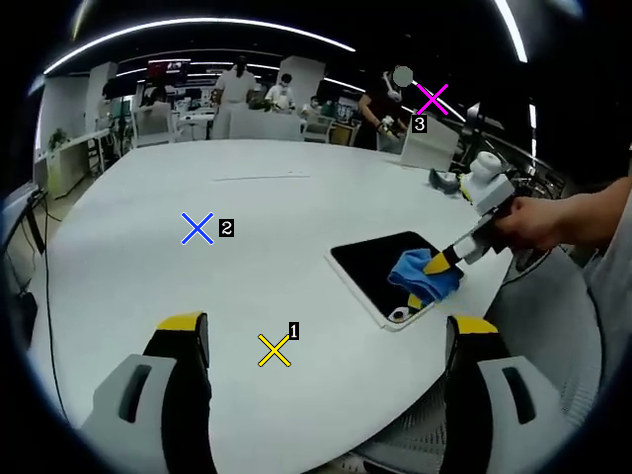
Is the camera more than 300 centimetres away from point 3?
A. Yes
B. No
A
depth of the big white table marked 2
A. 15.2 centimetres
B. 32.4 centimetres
B
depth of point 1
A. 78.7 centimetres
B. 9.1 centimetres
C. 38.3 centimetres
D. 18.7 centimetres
D
